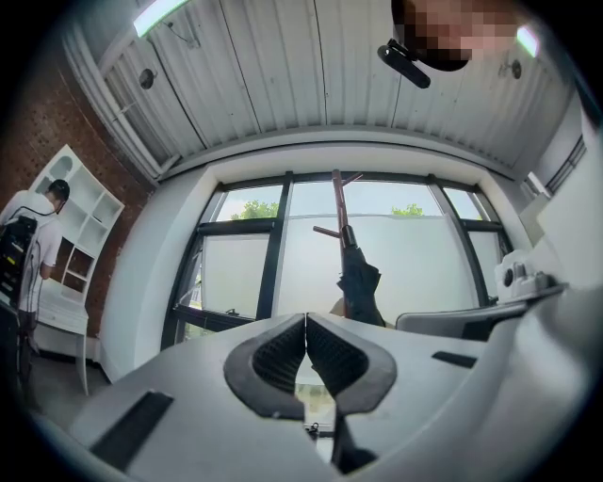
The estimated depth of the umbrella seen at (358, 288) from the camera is 0.268 meters.
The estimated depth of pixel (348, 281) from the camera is 0.284 meters.
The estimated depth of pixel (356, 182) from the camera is 1.406 meters.
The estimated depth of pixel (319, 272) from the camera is 1.002 meters.
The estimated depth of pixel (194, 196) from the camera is 1.210 meters.
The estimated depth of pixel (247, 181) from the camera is 1.558 meters.
